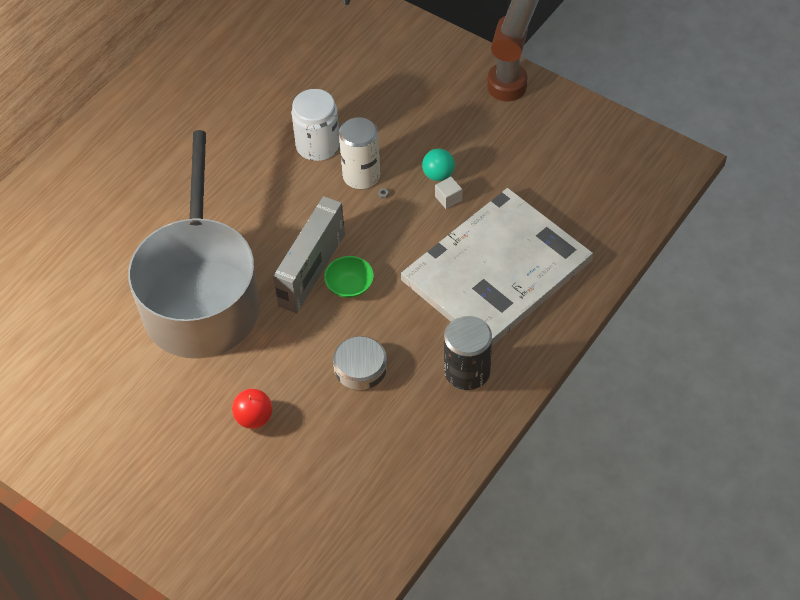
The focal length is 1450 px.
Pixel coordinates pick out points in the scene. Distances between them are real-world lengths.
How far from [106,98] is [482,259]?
78.5cm

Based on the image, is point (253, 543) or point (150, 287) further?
point (150, 287)

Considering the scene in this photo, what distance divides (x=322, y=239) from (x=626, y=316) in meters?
1.282

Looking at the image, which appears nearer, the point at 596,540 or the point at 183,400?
the point at 183,400

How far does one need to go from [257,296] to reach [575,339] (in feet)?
1.713

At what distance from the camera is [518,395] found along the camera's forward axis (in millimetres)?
2291

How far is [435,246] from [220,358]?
15.95 inches

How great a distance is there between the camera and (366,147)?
8.003 feet

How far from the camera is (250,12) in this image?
9.132ft

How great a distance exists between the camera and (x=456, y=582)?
3092 mm

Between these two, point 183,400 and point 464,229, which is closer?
point 183,400

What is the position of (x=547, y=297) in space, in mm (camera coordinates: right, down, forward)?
(243, -4, 2388)

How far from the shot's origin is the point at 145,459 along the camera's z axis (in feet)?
7.358

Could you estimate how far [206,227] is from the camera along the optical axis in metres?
2.372

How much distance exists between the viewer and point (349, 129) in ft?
8.039

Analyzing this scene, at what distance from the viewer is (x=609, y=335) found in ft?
11.264

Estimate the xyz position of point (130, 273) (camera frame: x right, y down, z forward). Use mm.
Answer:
(-429, -42, 2305)
